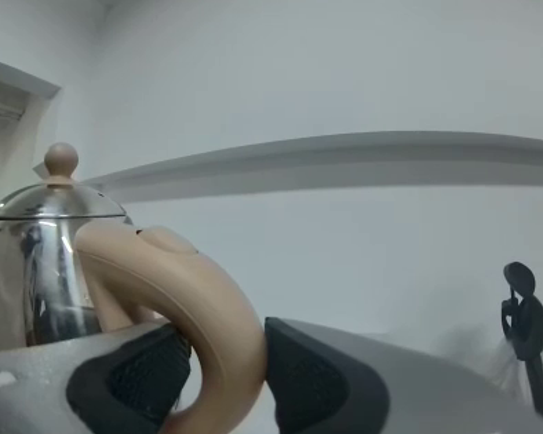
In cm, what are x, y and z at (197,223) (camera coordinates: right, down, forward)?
(-33.7, 3.2, 91.4)

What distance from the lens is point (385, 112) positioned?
61.5 cm

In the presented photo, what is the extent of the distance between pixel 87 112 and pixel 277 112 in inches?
49.11

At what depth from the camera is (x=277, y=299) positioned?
0.840 metres

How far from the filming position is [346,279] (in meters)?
0.787

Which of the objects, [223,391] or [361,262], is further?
[361,262]

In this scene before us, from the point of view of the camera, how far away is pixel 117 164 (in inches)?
32.98

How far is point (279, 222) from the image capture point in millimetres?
838

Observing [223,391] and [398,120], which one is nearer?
[223,391]

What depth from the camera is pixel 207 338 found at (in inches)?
3.02

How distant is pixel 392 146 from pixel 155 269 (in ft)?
2.889

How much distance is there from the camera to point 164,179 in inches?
37.48

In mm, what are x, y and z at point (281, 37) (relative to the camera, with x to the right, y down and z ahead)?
(73, -702, 686)

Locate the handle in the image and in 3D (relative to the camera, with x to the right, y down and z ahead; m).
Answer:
(212, 339), at (-0.023, 0.052, 0.077)

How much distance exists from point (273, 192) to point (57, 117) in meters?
1.344

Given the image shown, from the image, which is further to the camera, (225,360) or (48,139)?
(48,139)

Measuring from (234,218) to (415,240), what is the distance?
28.15 inches

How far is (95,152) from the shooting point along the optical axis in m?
0.884
